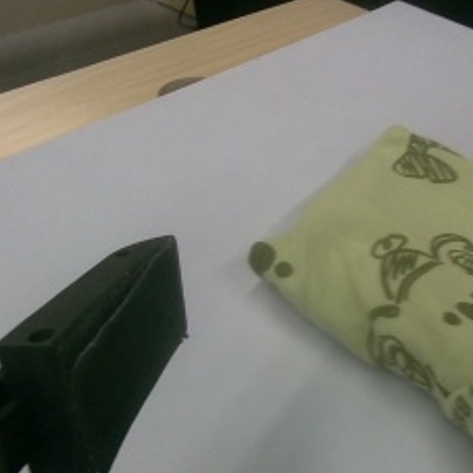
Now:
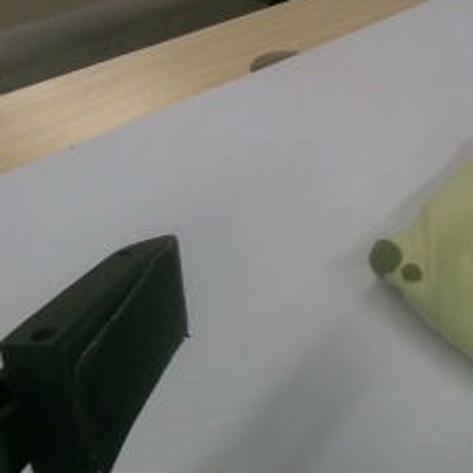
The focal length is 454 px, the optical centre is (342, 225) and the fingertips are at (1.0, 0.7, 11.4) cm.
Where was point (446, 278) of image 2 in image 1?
[314, 271]
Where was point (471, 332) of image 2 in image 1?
[337, 317]
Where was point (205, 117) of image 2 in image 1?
[106, 140]
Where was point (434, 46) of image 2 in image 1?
[330, 69]
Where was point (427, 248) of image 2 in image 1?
[299, 246]
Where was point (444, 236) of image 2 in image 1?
[316, 235]
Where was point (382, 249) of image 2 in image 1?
[259, 250]
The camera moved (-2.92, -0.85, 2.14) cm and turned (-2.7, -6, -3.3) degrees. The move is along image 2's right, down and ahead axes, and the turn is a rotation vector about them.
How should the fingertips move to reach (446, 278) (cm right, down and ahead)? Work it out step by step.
Same point in image 1: (314, 271)
Lens distortion: small
Corrected for the turn = (314, 271) rotated by (2.7, 6, 3.3) degrees = (360, 249)
Shift in x = 360 − 446 = -86 px
Pixels from centre = 360 − 342 = 18 px
Depth = (focal length × move right − pixels from centre × move ahead) / shift = (454 × (-2.92) − 18 × 2.14) / (-86) = (-1325.68 − 38.52) / (-86) = -1364.2 / (-86) = 15.9 cm
Right of the camera = (x − centre x) × depth / focal length = (446 − 342) × 15.9 / 454 = 3.6 cm
Down from the camera = (y − centre y) × depth / focal length = (278 − 225) × 15.9 / 454 = 1.9 cm
From the fingertips = (right, down, depth) − fingertips = (3.6, 1.9, 15.9) − (1.0, 0.7, 11.4) = (2.6, 1.2, 4.5) cm
Between the fingers? no
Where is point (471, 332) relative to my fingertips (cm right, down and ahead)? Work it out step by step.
Same point in image 1: (337, 317)
Lens distortion: small
Corrected for the turn = (337, 317) rotated by (2.7, 6, 3.3) degrees = (380, 296)
Shift in x = 380 − 471 = -91 px
Pixels from centre = 380 − 342 = 38 px
Depth = (focal length × move right − pixels from centre × move ahead) / shift = (454 × (-2.92) − 38 × 2.14) / (-91) = (-1325.68 − 81.32) / (-91) = -1407 / (-91) = 15.5 cm
Right of the camera = (x − centre x) × depth / focal length = (471 − 342) × 15.5 / 454 = 4.4 cm
Down from the camera = (y − centre y) × depth / focal length = (332 − 225) × 15.5 / 454 = 3.7 cm
From the fingertips = (right, down, depth) − fingertips = (4.4, 3.7, 15.5) − (1.0, 0.7, 11.4) = (3.4, 3.0, 4.1) cm
Between the fingers? no
